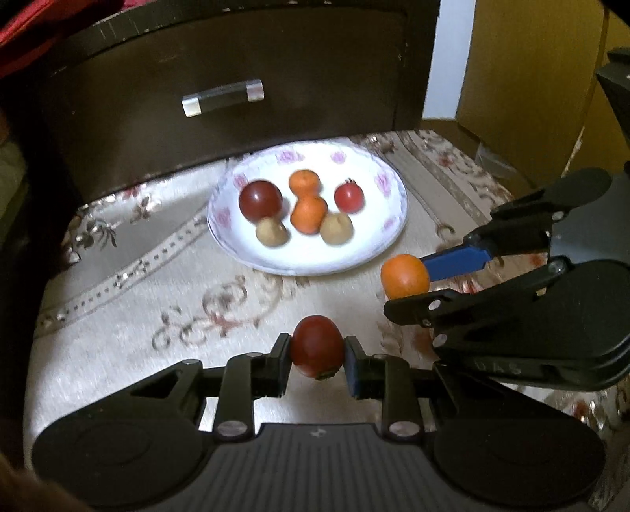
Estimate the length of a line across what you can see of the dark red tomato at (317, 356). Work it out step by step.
True span: about 3.5 cm
Edge pixels: (317, 315), (317, 379)
Apparent span = 379 - 315 = 64 px
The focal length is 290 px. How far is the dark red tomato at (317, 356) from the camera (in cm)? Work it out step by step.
Depth = focal length * true span / apparent span = 290 * 3.5 / 64 = 15.9 cm
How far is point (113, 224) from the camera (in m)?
0.286
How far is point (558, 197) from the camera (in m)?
0.114
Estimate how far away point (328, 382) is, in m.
0.189
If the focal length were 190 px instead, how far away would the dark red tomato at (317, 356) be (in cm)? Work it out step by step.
Depth = focal length * true span / apparent span = 190 * 3.5 / 64 = 10.4 cm
